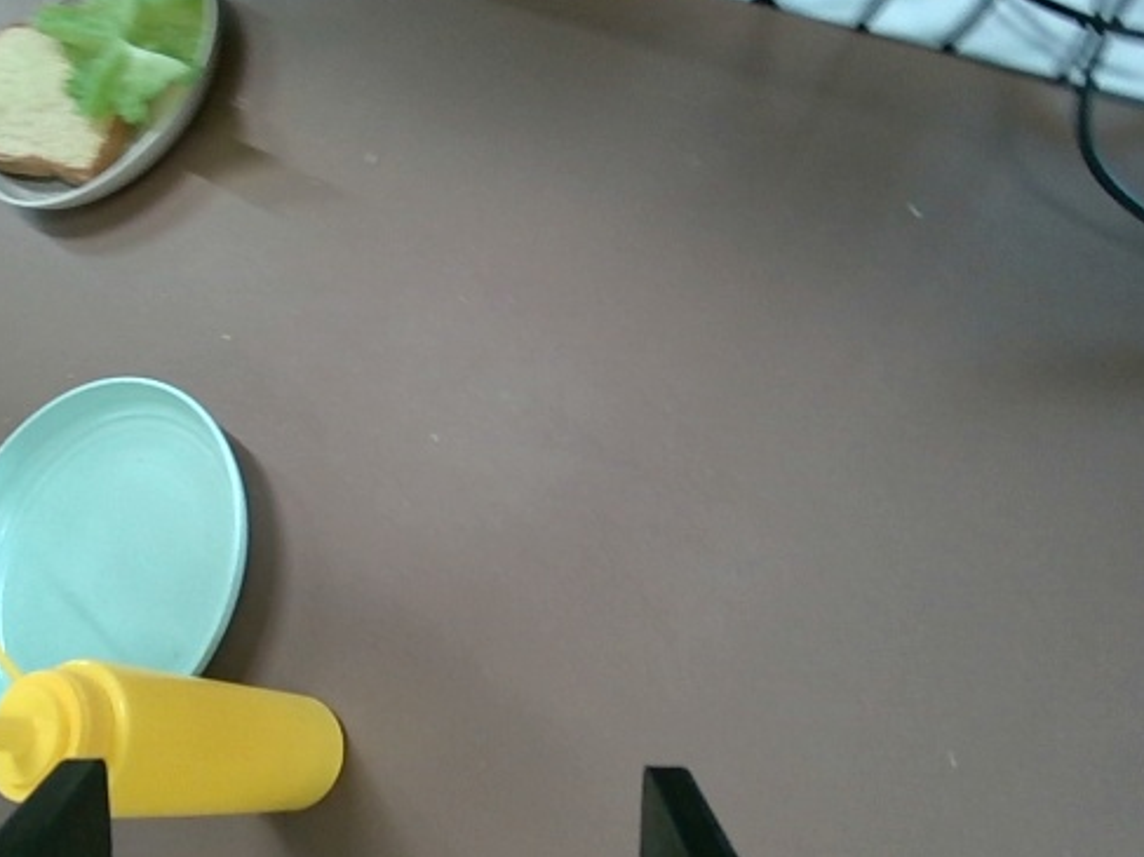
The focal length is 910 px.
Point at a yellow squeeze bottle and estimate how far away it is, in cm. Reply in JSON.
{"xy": [167, 747], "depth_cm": 28.8}
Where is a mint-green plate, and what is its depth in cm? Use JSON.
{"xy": [97, 536], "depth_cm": 47.7}
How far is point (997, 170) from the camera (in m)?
0.354
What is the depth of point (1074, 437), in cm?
31.3
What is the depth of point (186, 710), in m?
0.302
